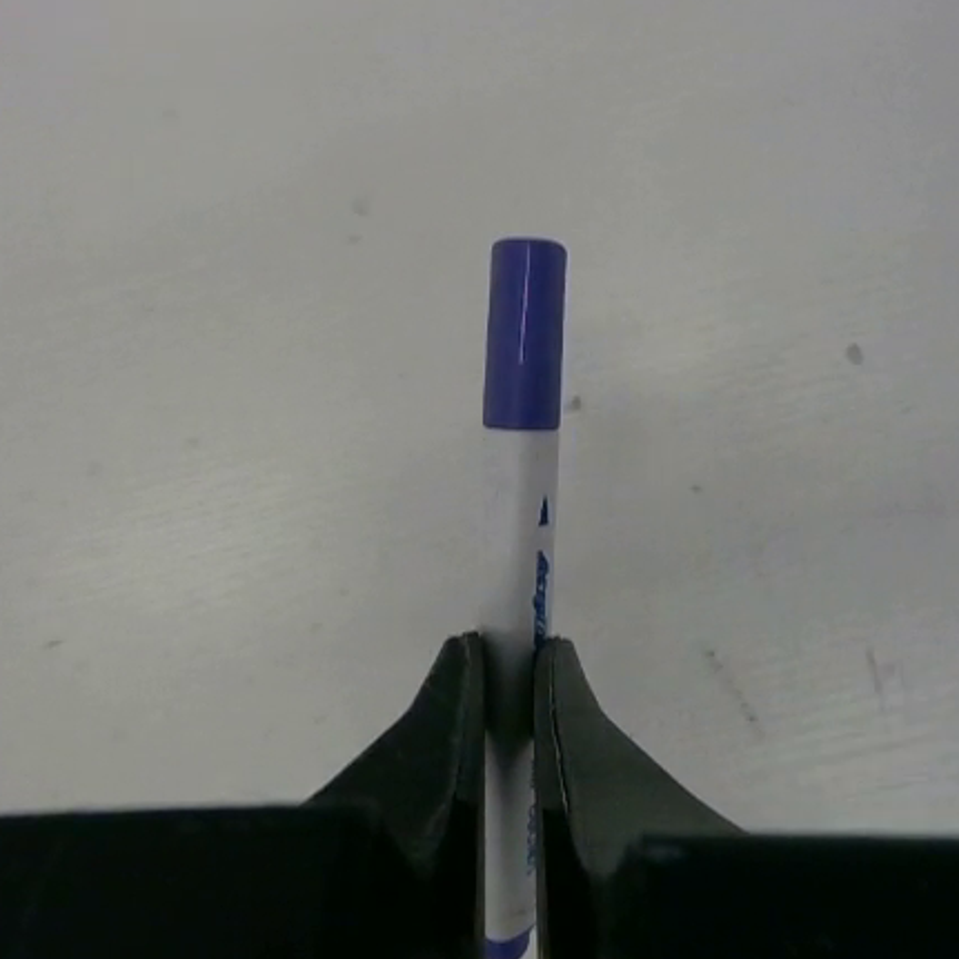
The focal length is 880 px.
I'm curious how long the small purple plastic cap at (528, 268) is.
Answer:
1.2 inches or so.
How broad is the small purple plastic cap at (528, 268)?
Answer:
I'd put it at 0.5 inches.
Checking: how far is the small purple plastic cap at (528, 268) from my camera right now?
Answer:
I'd say 5.3 inches.
